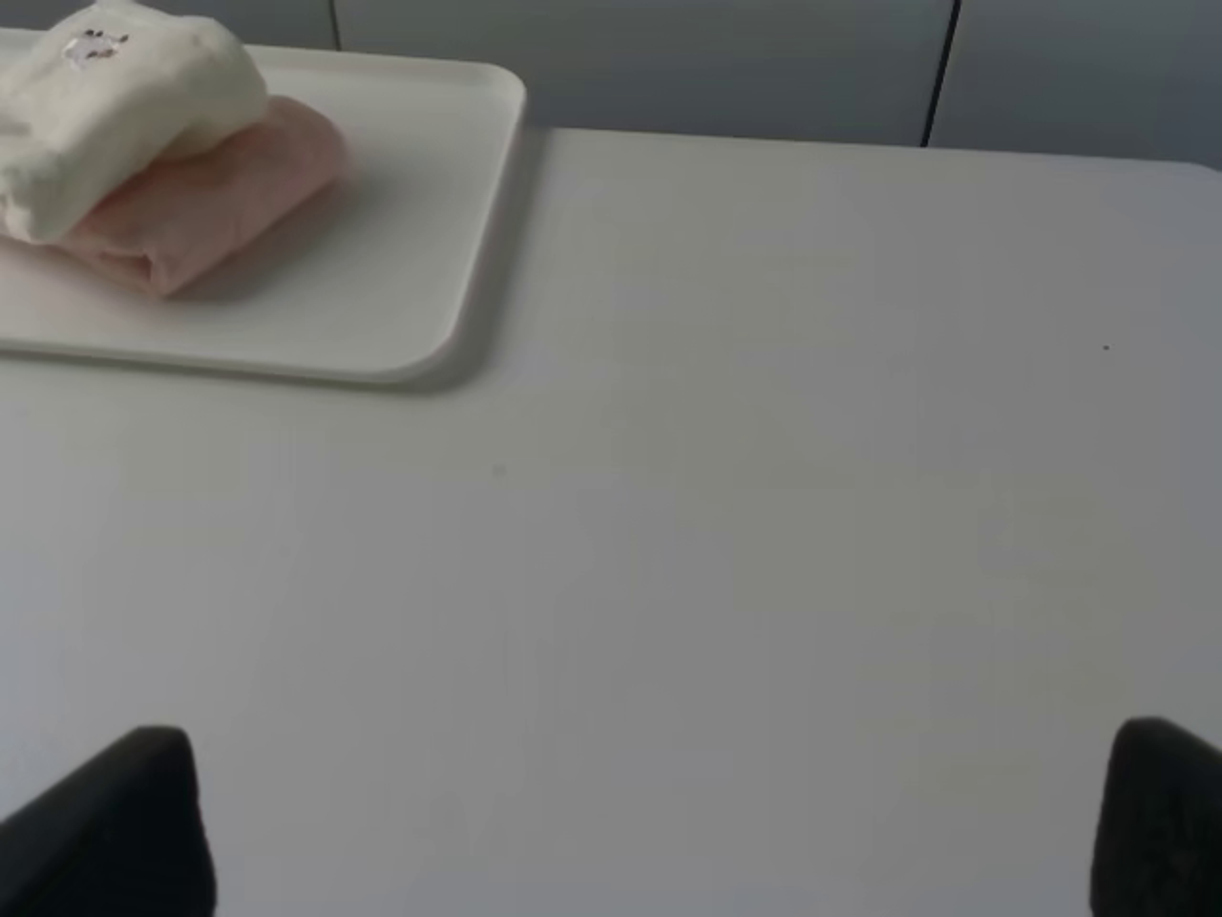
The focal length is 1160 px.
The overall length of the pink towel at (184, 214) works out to 13.3 centimeters.
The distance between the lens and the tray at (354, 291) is 54.7 centimeters.
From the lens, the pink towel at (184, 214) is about 52.0 centimeters away.
